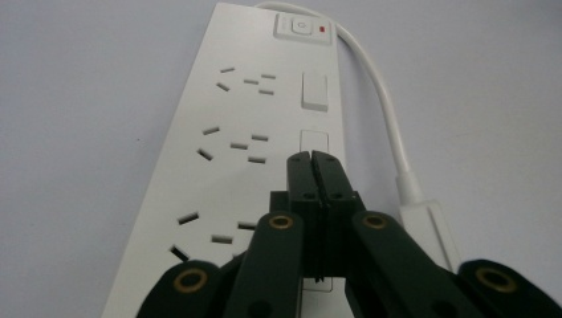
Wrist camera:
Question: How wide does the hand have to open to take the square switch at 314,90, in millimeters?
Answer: 13 millimeters

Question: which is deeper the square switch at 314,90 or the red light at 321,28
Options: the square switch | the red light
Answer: the red light

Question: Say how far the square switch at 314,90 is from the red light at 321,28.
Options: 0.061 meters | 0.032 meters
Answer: 0.061 meters

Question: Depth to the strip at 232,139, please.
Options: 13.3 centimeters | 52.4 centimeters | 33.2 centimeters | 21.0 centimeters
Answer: 13.3 centimeters

